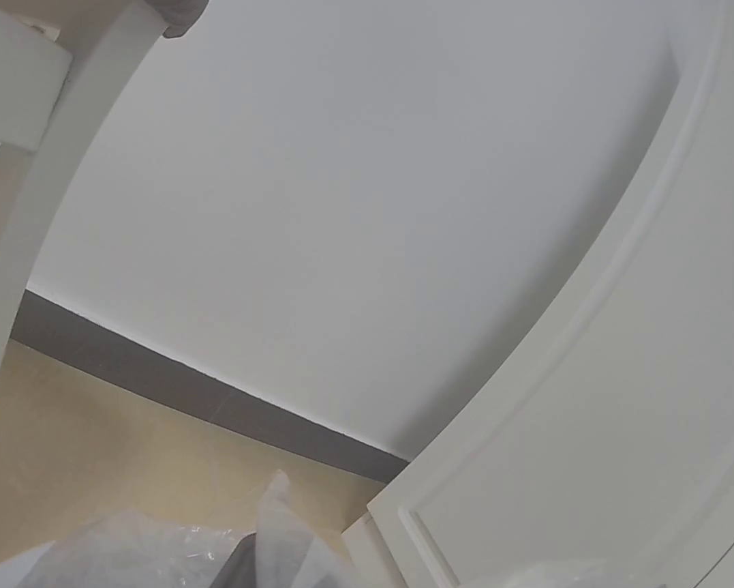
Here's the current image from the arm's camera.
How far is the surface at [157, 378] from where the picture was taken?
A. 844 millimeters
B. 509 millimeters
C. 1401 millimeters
B
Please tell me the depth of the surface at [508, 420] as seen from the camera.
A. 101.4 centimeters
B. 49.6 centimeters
B
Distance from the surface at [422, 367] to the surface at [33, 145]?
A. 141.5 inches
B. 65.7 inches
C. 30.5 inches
C
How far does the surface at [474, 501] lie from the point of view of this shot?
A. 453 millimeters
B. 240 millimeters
A
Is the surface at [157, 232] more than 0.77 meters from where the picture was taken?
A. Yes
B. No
B
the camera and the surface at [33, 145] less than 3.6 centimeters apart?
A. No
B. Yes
A
